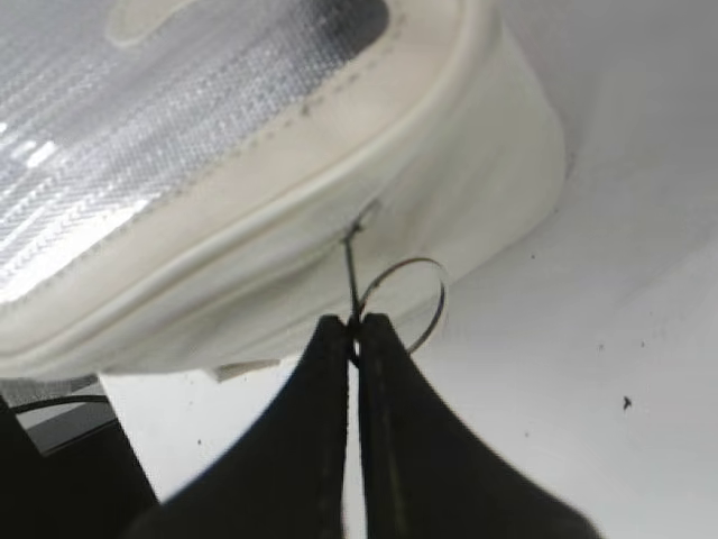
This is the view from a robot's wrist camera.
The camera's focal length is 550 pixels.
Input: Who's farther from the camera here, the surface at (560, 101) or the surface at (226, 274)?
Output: The surface at (560, 101).
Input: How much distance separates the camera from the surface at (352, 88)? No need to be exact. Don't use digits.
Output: Ninety millimetres.
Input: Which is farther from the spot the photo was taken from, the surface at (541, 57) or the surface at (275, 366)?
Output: The surface at (275, 366).
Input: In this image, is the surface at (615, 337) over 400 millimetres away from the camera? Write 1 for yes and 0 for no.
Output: 0
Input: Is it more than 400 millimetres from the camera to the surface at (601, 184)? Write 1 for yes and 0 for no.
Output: 0
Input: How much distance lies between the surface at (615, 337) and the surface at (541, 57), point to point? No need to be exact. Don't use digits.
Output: One hundred three millimetres.
